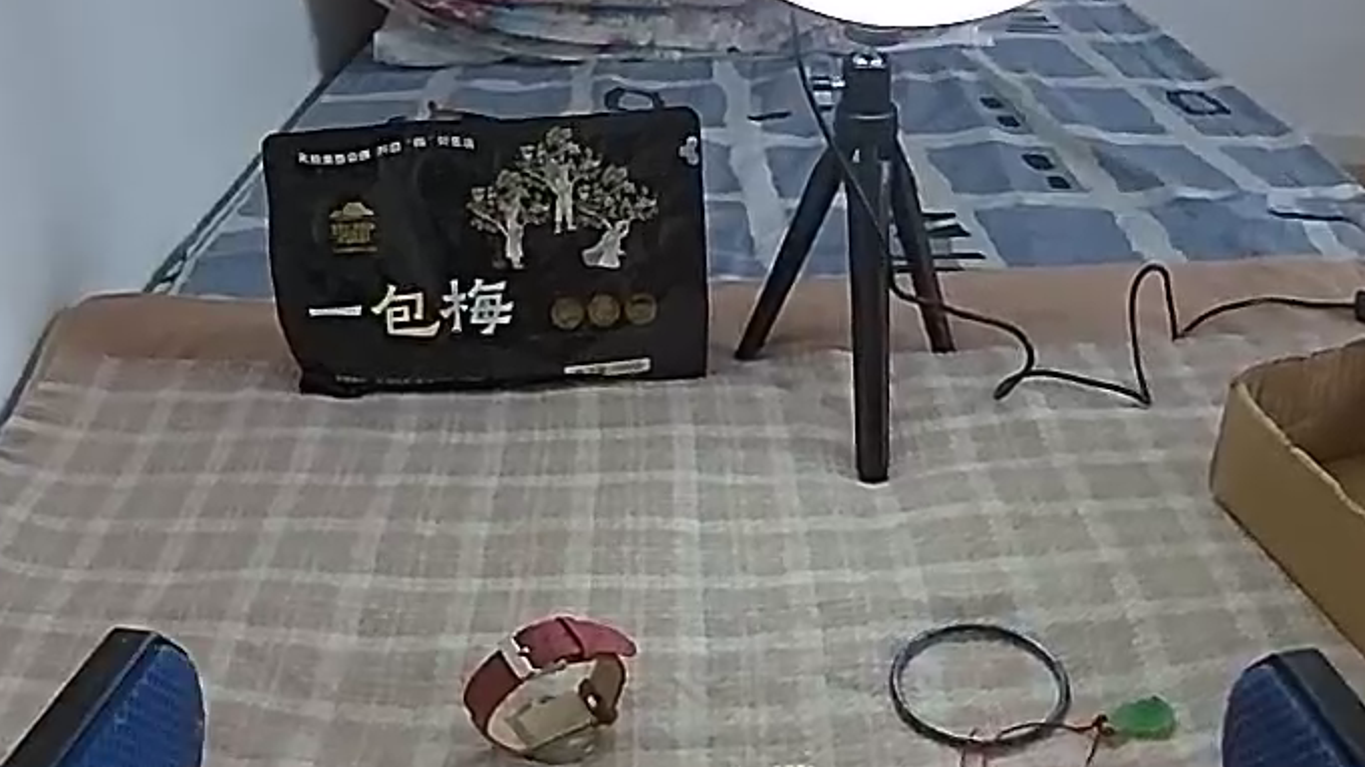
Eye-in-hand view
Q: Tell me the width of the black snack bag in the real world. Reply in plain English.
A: Best guess: 14.4 cm.
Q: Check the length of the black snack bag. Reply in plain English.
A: around 23.4 cm
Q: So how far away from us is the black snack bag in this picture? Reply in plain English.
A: I'd estimate 64.6 cm.
